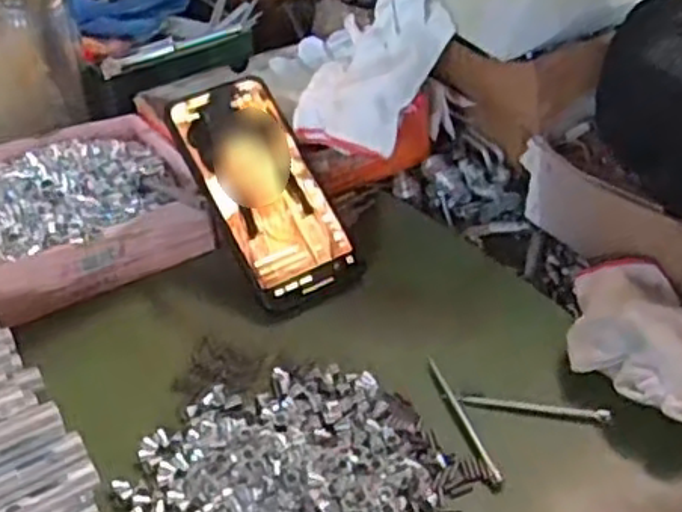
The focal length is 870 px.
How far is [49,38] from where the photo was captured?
0.633 m

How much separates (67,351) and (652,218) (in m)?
0.358

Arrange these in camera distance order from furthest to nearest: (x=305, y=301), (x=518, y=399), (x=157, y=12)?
(x=157, y=12)
(x=305, y=301)
(x=518, y=399)

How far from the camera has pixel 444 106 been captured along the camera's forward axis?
0.651m

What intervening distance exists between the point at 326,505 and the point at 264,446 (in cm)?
4.9

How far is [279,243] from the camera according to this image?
1.830ft

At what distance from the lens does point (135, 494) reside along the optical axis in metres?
0.440

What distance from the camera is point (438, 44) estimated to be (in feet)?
1.951

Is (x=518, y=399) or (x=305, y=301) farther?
(x=305, y=301)

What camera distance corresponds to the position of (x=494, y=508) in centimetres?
43.6

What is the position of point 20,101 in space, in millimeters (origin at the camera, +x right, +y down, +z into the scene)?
(-248, -119, 658)

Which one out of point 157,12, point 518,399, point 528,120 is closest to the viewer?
point 518,399

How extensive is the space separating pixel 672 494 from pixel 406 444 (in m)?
0.133

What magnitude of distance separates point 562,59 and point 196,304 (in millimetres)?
290

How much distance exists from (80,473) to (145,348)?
0.132 metres

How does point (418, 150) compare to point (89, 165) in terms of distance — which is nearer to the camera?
point (89, 165)

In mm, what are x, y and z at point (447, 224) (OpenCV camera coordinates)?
(76, -23, 625)

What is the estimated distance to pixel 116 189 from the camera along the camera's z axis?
582 millimetres

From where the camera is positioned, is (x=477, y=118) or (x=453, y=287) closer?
(x=453, y=287)

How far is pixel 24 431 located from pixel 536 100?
390mm

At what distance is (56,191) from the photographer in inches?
22.73

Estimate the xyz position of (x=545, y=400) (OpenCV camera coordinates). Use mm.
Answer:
(113, 80, 487)

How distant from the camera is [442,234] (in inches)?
23.78
